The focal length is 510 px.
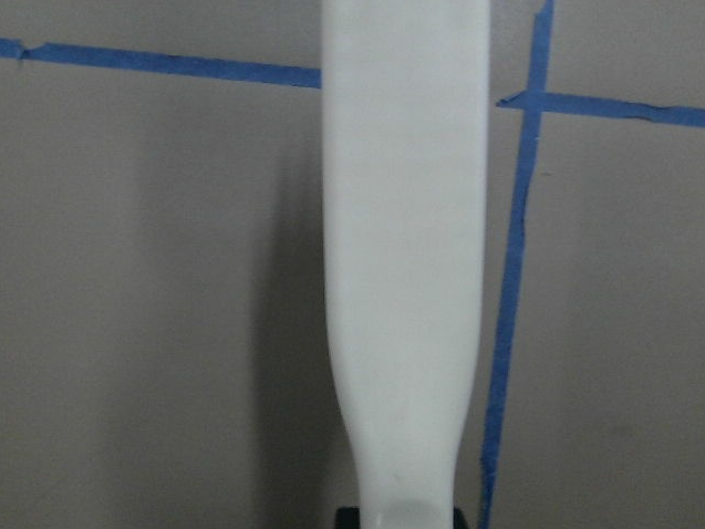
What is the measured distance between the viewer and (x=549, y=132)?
27.6 centimetres

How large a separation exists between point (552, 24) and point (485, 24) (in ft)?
0.609

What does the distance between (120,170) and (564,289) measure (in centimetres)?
24.7

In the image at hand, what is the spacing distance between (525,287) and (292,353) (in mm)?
132

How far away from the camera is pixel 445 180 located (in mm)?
117

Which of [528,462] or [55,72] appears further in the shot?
[528,462]

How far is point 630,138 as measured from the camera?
27.7cm

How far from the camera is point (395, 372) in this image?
118 mm

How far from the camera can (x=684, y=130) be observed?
10.95 inches

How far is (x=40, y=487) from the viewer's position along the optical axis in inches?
11.01

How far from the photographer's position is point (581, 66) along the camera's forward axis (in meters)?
0.274

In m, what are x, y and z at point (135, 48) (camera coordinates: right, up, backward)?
(-0.112, 0.112, -0.264)

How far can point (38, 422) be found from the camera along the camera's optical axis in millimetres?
277

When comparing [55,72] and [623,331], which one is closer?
[55,72]

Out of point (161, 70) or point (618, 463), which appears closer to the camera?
point (161, 70)

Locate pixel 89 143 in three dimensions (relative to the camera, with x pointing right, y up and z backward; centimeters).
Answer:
(-13.7, 6.3, -26.7)

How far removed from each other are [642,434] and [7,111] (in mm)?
386

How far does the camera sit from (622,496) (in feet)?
0.953

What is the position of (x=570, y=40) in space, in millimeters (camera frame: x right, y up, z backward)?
(117, 120, -273)

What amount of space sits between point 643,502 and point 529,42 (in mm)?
266

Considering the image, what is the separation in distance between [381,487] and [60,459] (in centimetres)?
23.6
